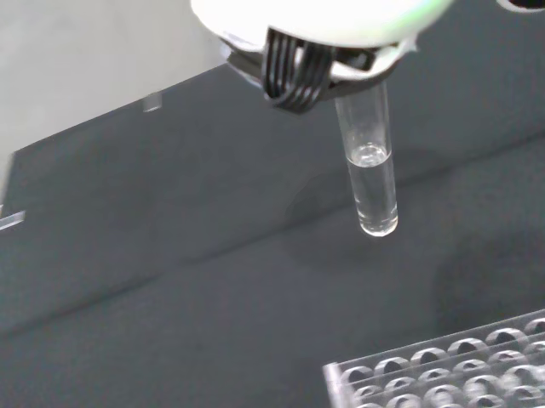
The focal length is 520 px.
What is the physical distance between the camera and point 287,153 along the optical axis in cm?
60.2

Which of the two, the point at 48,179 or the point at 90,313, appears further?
the point at 48,179

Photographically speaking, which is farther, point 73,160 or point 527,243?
point 73,160

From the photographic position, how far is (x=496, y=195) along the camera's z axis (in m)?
0.474

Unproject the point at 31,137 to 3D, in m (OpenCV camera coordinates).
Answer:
(-0.440, -0.123, 0.949)

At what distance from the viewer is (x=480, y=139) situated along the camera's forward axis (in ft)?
1.705

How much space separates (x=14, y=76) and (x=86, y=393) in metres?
0.604

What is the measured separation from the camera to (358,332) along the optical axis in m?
0.435

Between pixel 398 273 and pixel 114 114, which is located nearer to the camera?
pixel 398 273

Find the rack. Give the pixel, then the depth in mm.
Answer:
[444, 373], 362 mm

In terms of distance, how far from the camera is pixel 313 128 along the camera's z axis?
612 mm

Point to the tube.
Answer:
[371, 170]

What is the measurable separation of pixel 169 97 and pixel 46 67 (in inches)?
10.50

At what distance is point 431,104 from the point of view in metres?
0.572

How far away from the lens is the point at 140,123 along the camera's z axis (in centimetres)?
74.3

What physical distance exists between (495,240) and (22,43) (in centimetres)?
76.9

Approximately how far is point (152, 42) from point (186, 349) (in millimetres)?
624

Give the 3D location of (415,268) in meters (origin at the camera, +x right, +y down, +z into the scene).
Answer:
(0.123, 0.055, 0.455)

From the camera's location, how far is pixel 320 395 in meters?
0.414
